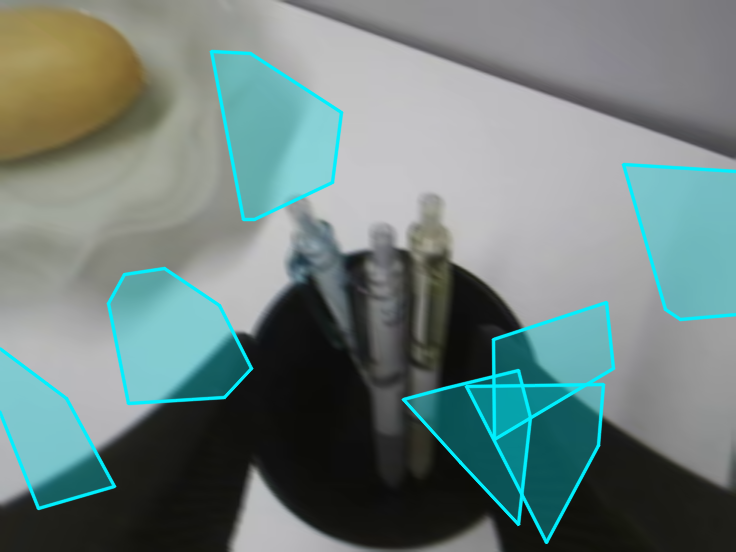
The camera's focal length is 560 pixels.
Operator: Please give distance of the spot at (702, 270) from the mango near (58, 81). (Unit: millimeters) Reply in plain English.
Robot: The actual distance between the spot at (702, 270) and the mango near (58, 81) is close to 296 millimetres.
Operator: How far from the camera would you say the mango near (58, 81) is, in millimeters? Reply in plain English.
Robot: The mango near (58, 81) has a depth from the camera of 248 millimetres.
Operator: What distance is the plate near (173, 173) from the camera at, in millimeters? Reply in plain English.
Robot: The plate near (173, 173) sits 276 millimetres from the camera.
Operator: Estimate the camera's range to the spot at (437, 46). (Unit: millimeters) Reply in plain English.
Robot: The distance from the camera to the spot at (437, 46) is 298 millimetres.
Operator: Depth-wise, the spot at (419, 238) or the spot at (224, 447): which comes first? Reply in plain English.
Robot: Of the spot at (224, 447) and the spot at (419, 238), the one nearer the lens is the spot at (224, 447).
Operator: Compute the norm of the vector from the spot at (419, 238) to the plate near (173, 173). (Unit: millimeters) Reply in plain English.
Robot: The estimated distance from the plate near (173, 173) to the spot at (419, 238) is 172 millimetres.
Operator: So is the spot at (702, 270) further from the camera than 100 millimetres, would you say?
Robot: Yes
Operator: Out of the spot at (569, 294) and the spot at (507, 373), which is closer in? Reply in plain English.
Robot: Weighing the spot at (569, 294) against the spot at (507, 373) for camera distance, the nearer is the spot at (507, 373).
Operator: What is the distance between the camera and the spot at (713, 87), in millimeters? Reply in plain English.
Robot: The spot at (713, 87) appears at a camera distance of 248 millimetres.
